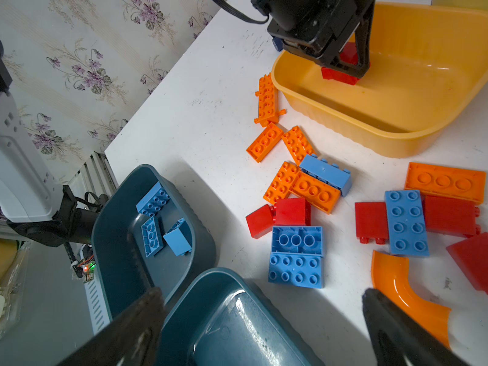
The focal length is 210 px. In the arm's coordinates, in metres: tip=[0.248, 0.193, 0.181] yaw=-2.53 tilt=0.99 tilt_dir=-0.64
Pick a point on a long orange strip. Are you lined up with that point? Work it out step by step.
Long orange strip: pixel (267, 101)
Where the gripper would land if lowered vertically: (323, 291)
Offset right in the picture ≈ -0.058 m
Offset up in the picture ≈ 0.285 m
Picture right, in the arm's axes = (cos(yaw), sin(yaw)) = (cos(-2.53), sin(-2.53)) = (-0.819, -0.574)
Picture up, in the arm's axes = (-sin(yaw), cos(yaw)) = (0.574, -0.819)
Move = offset right * picture right + offset up * picture up = -0.058 * (-0.819, -0.574) + 0.285 * (0.574, -0.819) = (0.211, -0.200) m
Goal = tip + move = (0.248, 0.193) + (0.211, -0.200) = (0.459, -0.007) m
Distance to move = sqrt(0.211^2 + (-0.200)^2) = 0.291 m
Lined up (within 0.02 m)? 0.291 >= 0.02, so no
